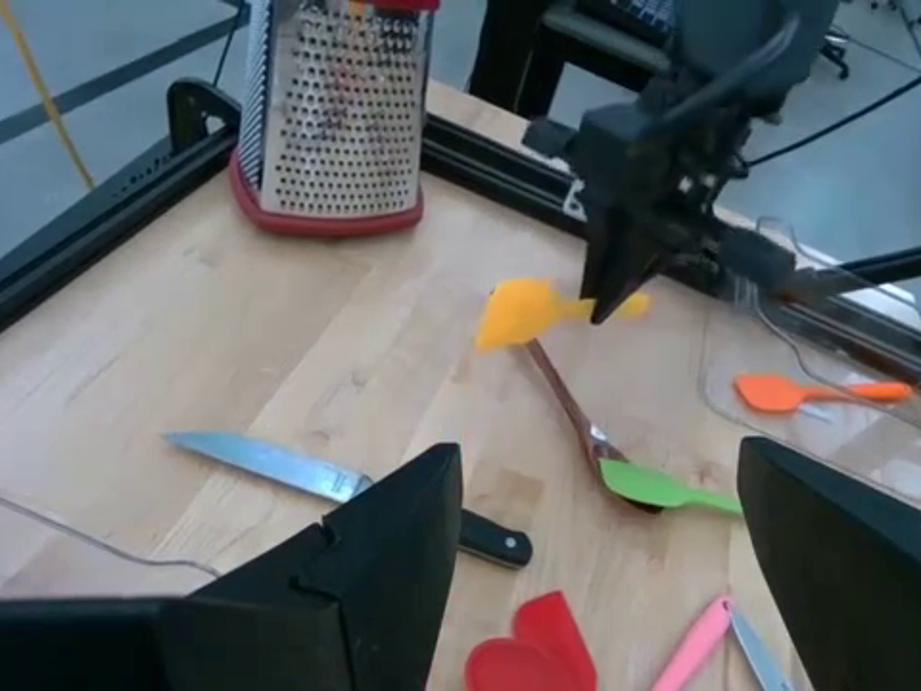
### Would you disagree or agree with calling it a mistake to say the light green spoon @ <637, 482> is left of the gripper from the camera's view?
agree

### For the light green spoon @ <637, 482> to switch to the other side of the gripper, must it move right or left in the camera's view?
left

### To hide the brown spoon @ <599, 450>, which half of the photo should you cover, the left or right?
right

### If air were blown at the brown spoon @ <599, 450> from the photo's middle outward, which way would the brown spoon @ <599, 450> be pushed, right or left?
right

